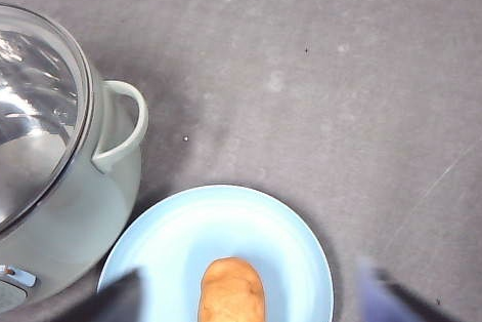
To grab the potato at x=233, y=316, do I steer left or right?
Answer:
left
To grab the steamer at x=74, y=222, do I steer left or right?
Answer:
left
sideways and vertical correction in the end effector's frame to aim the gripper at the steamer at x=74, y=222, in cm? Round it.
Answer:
13 cm left and 7 cm down
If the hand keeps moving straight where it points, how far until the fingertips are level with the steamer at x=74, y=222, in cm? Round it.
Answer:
20 cm
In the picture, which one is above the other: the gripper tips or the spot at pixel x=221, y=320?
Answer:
the gripper tips
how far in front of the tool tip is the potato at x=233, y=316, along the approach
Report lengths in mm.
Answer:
172 mm
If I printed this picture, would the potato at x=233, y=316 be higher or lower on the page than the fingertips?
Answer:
lower
